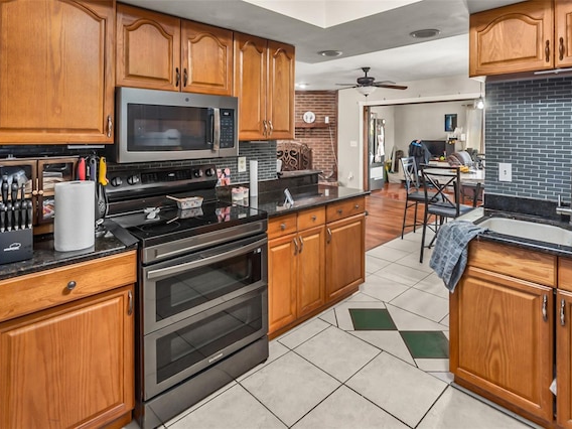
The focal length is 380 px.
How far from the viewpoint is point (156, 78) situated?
218 centimetres

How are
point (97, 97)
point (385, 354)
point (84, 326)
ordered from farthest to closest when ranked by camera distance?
point (385, 354) → point (97, 97) → point (84, 326)

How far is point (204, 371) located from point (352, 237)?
5.31ft

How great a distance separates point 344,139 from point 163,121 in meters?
6.82

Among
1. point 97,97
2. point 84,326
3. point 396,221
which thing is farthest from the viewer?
point 396,221

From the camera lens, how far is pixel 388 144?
1189 cm

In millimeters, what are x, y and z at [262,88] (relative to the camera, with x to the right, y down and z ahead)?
(-173, -927, 2759)

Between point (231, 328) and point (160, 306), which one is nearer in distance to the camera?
point (160, 306)

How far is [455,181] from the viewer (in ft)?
13.1

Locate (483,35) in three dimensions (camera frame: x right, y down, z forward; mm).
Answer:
(1108, -1000, 2087)

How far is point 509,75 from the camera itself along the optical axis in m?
2.08

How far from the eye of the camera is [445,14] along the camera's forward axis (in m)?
2.28

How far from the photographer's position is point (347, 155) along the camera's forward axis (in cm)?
856

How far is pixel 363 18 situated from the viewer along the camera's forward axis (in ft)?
7.77

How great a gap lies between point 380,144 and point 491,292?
9.04m

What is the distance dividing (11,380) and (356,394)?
1.60 meters

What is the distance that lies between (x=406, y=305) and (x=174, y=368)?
203 centimetres

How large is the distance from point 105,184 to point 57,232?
483 mm

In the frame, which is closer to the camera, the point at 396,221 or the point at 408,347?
the point at 408,347

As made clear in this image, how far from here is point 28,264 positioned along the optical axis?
1469 mm

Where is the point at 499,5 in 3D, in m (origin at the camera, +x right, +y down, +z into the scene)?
(1.14, -1.12, 1.99)

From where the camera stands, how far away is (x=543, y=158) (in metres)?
2.24
